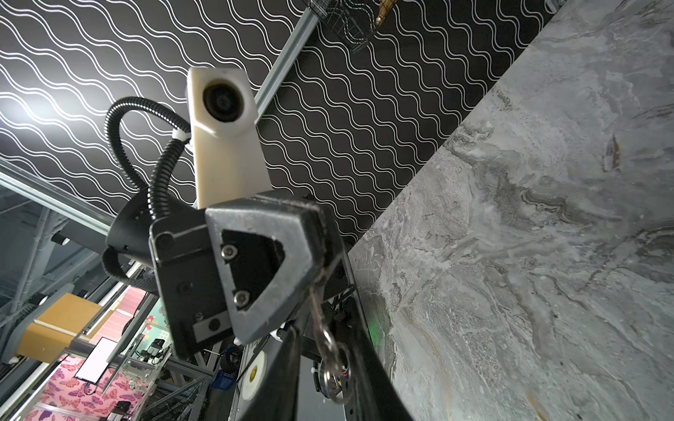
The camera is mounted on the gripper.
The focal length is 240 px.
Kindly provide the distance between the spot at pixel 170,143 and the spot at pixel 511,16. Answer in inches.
28.9 in.
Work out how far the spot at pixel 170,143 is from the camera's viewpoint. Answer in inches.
6.4 in.
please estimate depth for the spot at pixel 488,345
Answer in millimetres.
280 mm.
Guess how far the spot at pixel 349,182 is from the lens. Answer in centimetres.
64.2 cm.
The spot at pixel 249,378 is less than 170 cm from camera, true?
Yes.
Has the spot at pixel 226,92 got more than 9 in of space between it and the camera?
No.
